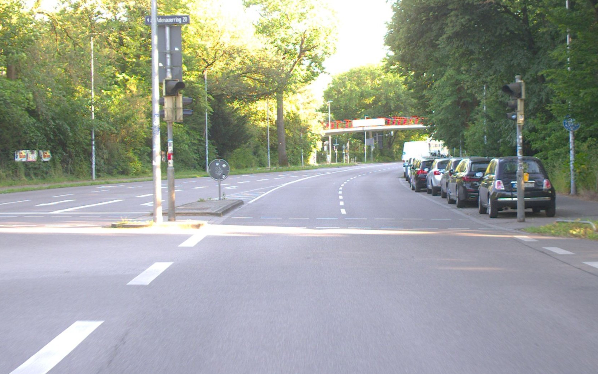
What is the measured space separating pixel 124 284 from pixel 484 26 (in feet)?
145

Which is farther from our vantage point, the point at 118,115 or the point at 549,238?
the point at 118,115

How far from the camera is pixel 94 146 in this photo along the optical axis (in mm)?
73801

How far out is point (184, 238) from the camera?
2165cm

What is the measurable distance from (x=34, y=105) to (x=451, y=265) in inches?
1727

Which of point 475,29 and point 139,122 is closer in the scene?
point 475,29

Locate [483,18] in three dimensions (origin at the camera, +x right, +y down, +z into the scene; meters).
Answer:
(8.60, -7.78, 57.11)

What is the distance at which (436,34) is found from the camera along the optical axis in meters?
53.7

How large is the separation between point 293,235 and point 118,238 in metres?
3.30

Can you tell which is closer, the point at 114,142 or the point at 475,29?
the point at 475,29

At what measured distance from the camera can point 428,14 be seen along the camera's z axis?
5495 cm

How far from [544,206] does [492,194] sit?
2245mm

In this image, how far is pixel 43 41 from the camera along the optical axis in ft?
193

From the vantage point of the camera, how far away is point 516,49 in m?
53.2

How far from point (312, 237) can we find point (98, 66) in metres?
46.2

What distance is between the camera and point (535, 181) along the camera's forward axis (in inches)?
1167

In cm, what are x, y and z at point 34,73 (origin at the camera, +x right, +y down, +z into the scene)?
(-1265, -537, 5871)

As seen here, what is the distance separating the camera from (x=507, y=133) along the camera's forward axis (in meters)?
64.5

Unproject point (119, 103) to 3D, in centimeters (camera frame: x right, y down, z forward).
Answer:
(-1088, -499, 7429)

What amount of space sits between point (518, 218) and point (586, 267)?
11.9 metres

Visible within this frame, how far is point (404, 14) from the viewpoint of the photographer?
2140 inches

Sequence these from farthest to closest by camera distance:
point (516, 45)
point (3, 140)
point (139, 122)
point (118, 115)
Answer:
point (139, 122) > point (118, 115) > point (3, 140) > point (516, 45)

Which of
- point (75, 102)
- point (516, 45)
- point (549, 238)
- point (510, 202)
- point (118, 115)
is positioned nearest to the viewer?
point (549, 238)
